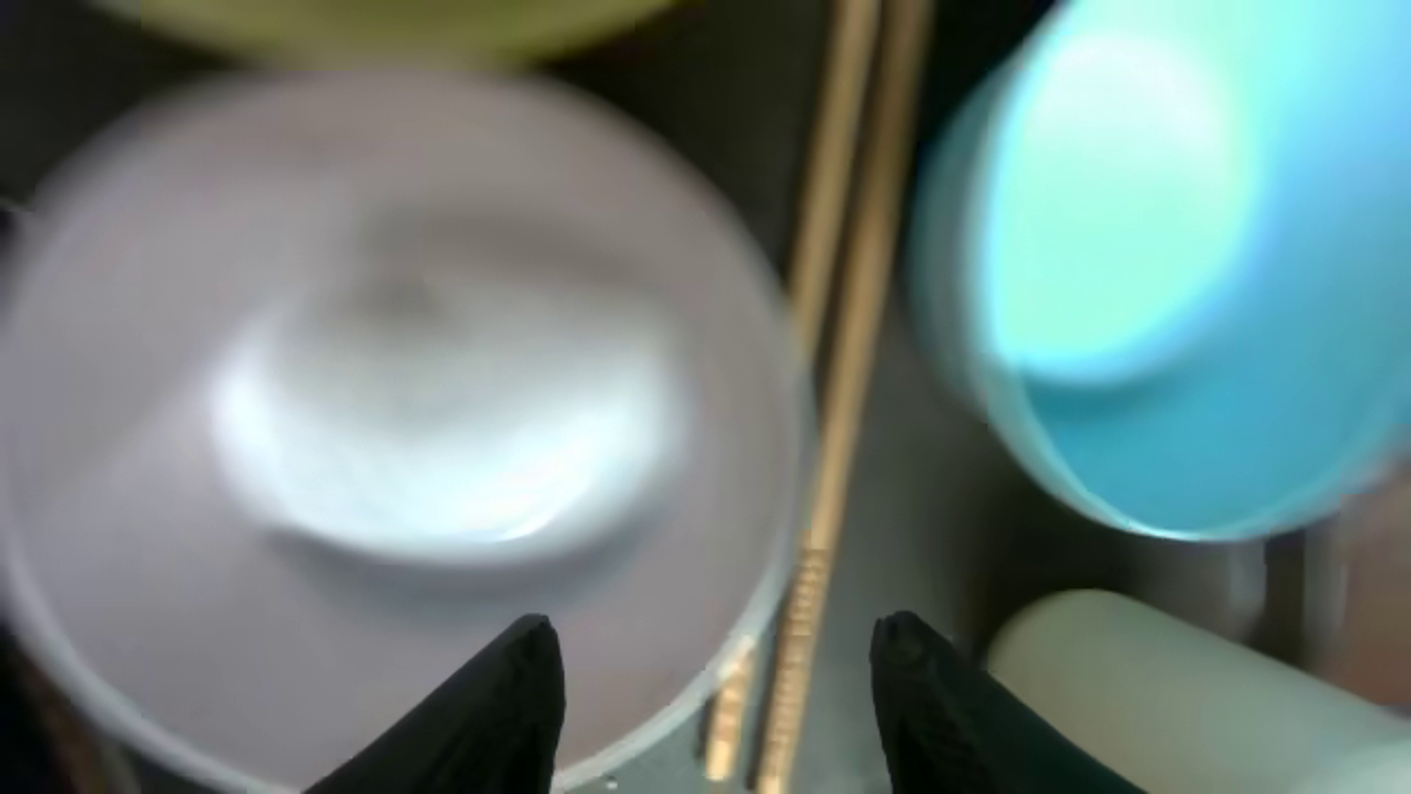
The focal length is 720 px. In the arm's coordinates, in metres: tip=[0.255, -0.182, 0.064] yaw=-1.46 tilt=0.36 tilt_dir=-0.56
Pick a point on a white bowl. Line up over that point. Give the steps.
White bowl: at (400, 420)
Spot straight below the gripper: (635, 492)
Gap right in the image ≈ -0.049 m
Gap up in the image ≈ 0.020 m
Image right, in the arm's axes = (cos(yaw), sin(yaw)) = (cos(-1.46), sin(-1.46)) = (0.111, -0.994)
Image up, in the arm's axes = (-sin(yaw), cos(yaw)) = (0.994, 0.111)
Move = gap right × image right + gap up × image up = -0.049 × (0.111, -0.994) + 0.020 × (0.994, 0.111) = (0.014, 0.051) m
Target = tip + move = (0.255, -0.182) + (0.014, 0.051) = (0.269, -0.131) m
Distance to move = √(0.014² + 0.051²) = 0.053 m
Lined up before moving (within 0.02 m)? 0.053 ≥ 0.02, so no
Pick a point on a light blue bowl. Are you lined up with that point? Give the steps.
Light blue bowl: at (1191, 265)
Spot straight below the gripper: (635, 492)
Gap right in the image ≈ 0.144 m
Gap up in the image ≈ 0.052 m
Image right, in the arm's axes = (cos(yaw), sin(yaw)) = (cos(-1.46), sin(-1.46)) = (0.111, -0.994)
Image up, in the arm's axes = (-sin(yaw), cos(yaw)) = (0.994, 0.111)
Move = gap right × image right + gap up × image up = 0.144 × (0.111, -0.994) + 0.052 × (0.994, 0.111) = (0.068, -0.137) m
Target = tip + move = (0.255, -0.182) + (0.068, -0.137) = (0.323, -0.319) m
Distance to move = √(0.068² + (-0.137)²) = 0.153 m
Lined up (within 0.02 m)? 0.153 ≥ 0.02, so no
